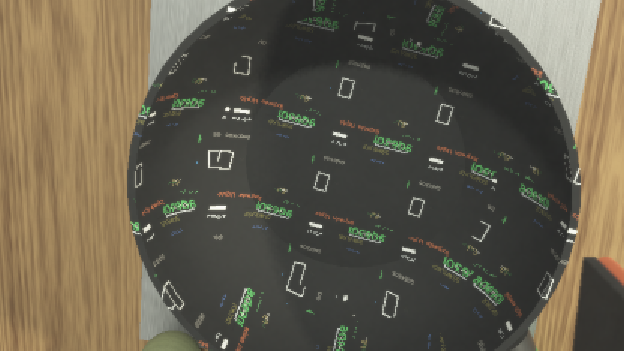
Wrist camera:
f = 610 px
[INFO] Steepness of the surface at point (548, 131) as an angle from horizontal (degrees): 82°
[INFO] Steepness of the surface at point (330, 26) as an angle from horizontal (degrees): 45°
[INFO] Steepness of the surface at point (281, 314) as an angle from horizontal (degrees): 57°
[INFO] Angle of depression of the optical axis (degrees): 74°
